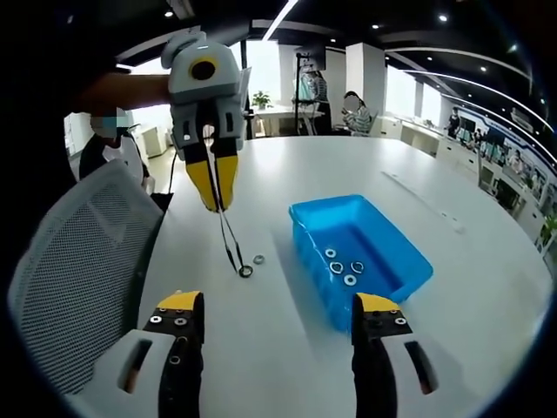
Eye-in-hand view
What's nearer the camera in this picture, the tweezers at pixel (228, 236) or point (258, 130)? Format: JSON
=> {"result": "tweezers at pixel (228, 236)"}
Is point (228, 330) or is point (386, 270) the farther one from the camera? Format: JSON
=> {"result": "point (386, 270)"}
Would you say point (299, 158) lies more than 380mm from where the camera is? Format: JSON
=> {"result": true}
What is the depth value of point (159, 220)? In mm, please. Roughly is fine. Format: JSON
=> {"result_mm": 310}
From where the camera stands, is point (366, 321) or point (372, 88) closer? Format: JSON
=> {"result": "point (366, 321)"}
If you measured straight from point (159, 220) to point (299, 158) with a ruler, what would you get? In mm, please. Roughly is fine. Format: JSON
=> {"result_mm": 424}
